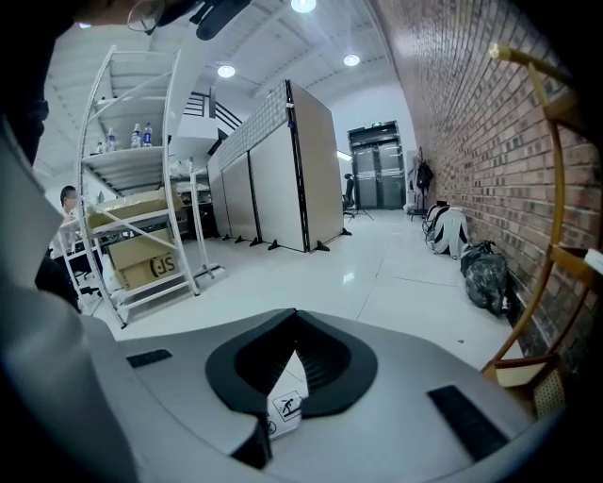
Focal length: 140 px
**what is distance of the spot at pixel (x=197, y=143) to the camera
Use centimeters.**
The spot at pixel (x=197, y=143) sits about 267.2cm away.

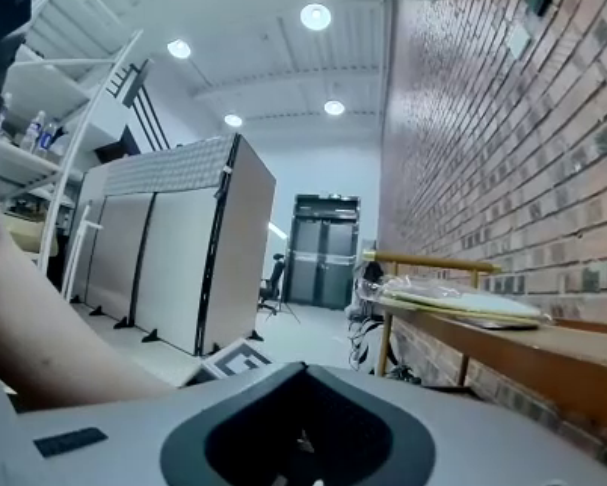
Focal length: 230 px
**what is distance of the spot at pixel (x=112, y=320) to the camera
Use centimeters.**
The spot at pixel (x=112, y=320) sits about 172.4cm away.

